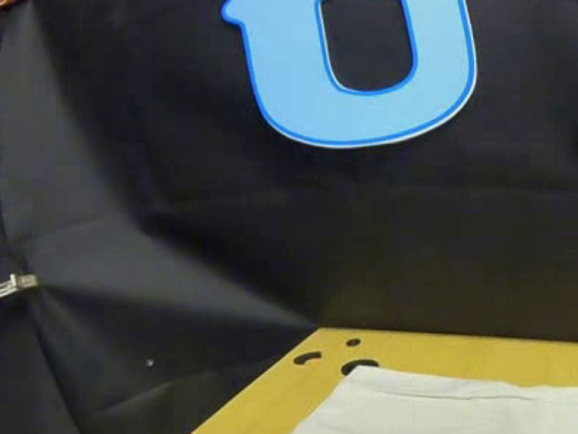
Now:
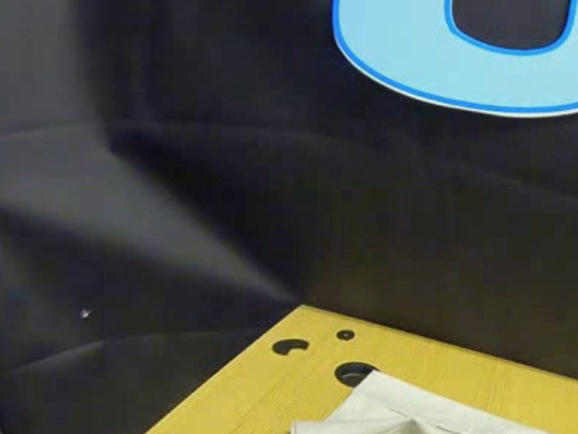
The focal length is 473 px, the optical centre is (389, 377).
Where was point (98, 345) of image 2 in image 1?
[166, 386]
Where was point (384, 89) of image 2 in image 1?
[311, 146]
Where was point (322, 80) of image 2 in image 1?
[269, 149]
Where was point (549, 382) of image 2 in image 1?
[526, 348]
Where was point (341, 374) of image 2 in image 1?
[345, 370]
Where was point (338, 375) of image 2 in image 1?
[343, 371]
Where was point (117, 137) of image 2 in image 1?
[144, 221]
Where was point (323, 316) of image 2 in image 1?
[337, 332]
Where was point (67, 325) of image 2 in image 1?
[137, 373]
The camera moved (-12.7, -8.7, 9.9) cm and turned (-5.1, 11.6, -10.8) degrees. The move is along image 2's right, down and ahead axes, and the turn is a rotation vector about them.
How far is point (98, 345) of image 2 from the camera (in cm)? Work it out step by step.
In image 1: (166, 386)
Lens distortion: too large to triangulate
Depth by eye ≈ 58.5 cm
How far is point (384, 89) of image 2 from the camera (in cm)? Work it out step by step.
In image 1: (311, 146)
Lens distortion: too large to triangulate
Depth by eye ≈ 37.6 cm
